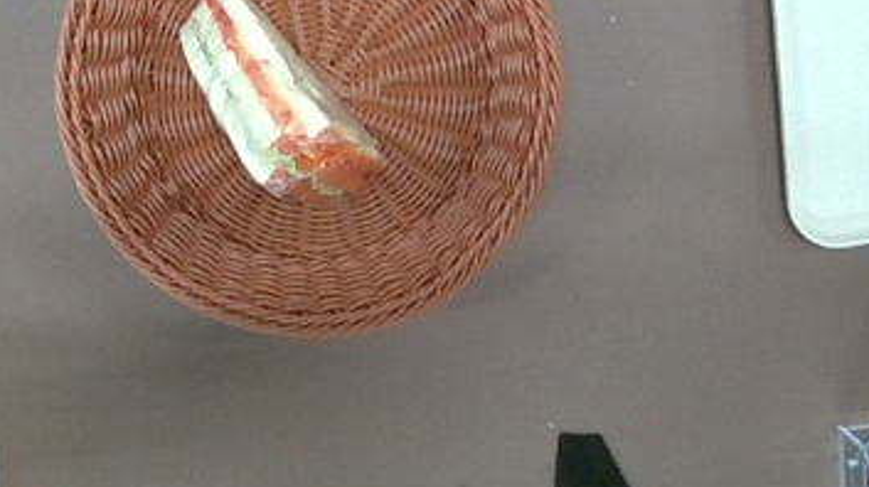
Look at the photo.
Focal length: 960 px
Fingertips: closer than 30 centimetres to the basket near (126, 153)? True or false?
false
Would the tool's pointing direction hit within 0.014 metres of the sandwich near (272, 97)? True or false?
false
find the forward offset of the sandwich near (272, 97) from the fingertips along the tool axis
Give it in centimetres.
33.9 centimetres
